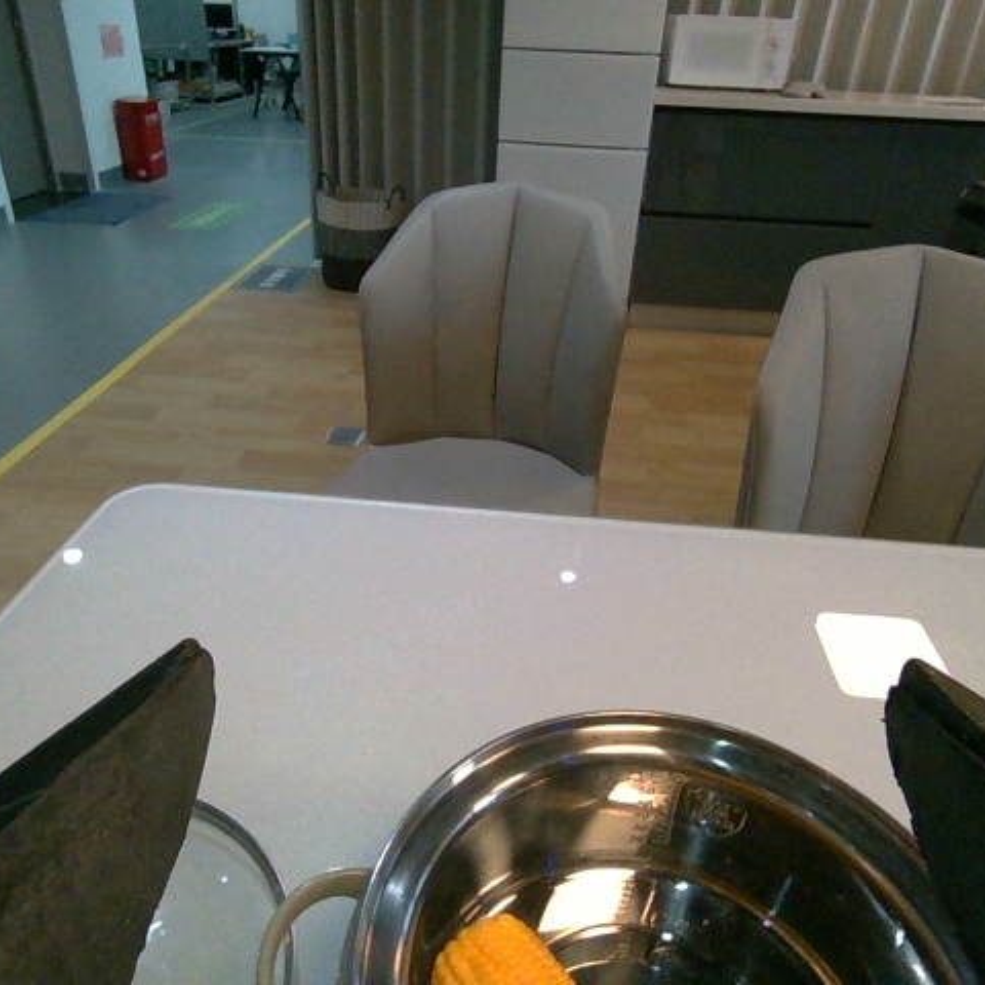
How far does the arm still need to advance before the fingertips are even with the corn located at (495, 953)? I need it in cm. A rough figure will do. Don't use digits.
Twelve centimetres.
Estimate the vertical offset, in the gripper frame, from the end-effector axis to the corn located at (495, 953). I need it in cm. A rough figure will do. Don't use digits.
Down by twenty-six centimetres.
